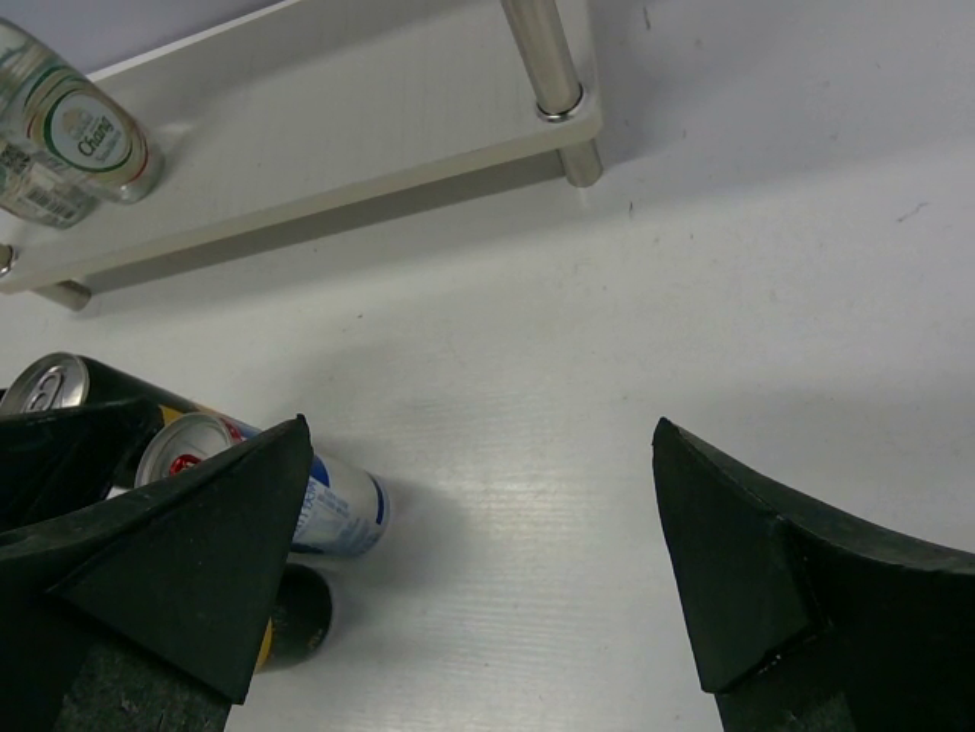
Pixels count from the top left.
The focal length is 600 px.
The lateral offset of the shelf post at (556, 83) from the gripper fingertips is 3 centimetres right.
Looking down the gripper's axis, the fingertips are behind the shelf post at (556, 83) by 24 centimetres.
